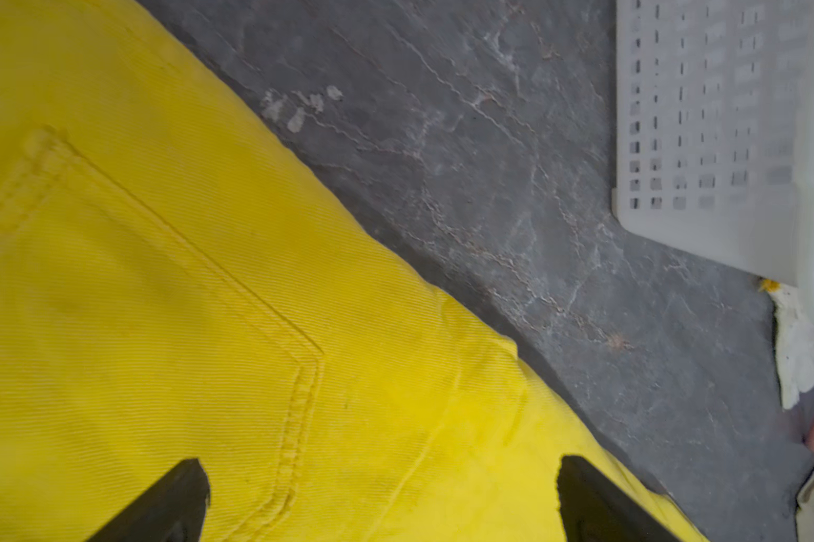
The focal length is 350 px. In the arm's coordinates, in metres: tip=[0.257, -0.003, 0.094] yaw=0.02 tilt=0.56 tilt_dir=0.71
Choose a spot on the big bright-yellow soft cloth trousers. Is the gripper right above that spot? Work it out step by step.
Big bright-yellow soft cloth trousers: at (132, 300)
Going straight down, the gripper lands at: (307, 386)
Error right in the picture ≈ -0.061 m
Error up in the picture ≈ 0.039 m
Picture right, in the arm's axes = (cos(yaw), sin(yaw)) = (cos(0.02), sin(0.02)) = (1.000, 0.020)
Picture up, in the arm's axes = (-sin(yaw), cos(yaw)) = (-0.020, 1.000)
Move = error right · picture right + error up · picture up = -0.061 · (1.000, 0.020) + 0.039 · (-0.020, 1.000) = (-0.062, 0.038) m
Target = tip + move = (0.257, -0.003) + (-0.062, 0.038) = (0.195, 0.035) m
Length of the move = √((-0.062)² + 0.038²) = 0.073 m
Lined up (within 0.02 m)? 0.073 ≥ 0.02, so no
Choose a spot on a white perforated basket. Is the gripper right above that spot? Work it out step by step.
White perforated basket: at (744, 51)
Going straight down, the gripper lands at: (307, 386)
Error right in the picture ≈ 0.179 m
Error up in the picture ≈ 0.133 m
Picture right, in the arm's axes = (cos(yaw), sin(yaw)) = (cos(0.02), sin(0.02)) = (1.000, 0.020)
Picture up, in the arm's axes = (-sin(yaw), cos(yaw)) = (-0.020, 1.000)
Move = error right · picture right + error up · picture up = 0.179 · (1.000, 0.020) + 0.133 · (-0.020, 1.000) = (0.176, 0.137) m
Target = tip + move = (0.257, -0.003) + (0.176, 0.137) = (0.433, 0.134) m
Length of the move = √(0.176² + 0.137²) = 0.223 m
Lined up (within 0.02 m)? 0.223 ≥ 0.02, so no
